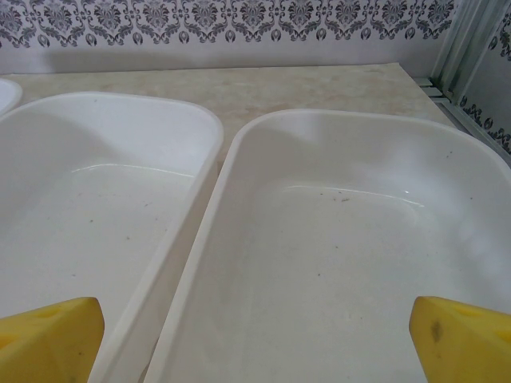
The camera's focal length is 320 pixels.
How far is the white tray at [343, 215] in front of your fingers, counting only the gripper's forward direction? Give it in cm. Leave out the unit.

13.6

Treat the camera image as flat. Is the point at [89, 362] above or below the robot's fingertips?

below

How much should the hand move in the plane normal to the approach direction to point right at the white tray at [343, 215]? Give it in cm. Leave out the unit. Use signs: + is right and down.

6.6, 4.4

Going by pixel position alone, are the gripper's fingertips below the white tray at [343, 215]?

yes

